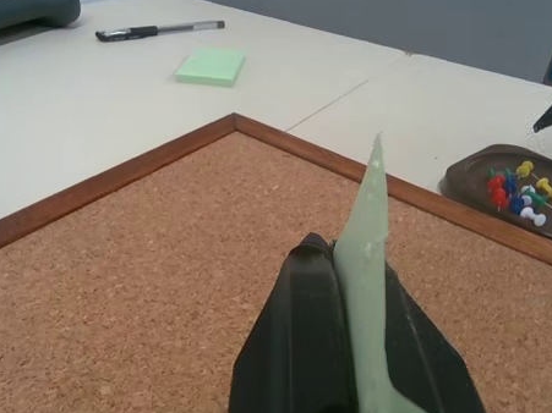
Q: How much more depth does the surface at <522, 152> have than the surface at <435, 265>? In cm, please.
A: 10.3 centimeters
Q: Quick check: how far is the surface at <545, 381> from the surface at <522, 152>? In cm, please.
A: 19.9 centimeters
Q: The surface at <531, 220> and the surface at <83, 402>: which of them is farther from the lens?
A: the surface at <531, 220>
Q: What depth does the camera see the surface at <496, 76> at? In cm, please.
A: 49.5 centimeters
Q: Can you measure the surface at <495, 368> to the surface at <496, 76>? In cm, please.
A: 39.9 centimeters
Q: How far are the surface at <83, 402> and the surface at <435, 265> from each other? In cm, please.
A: 16.0 centimeters
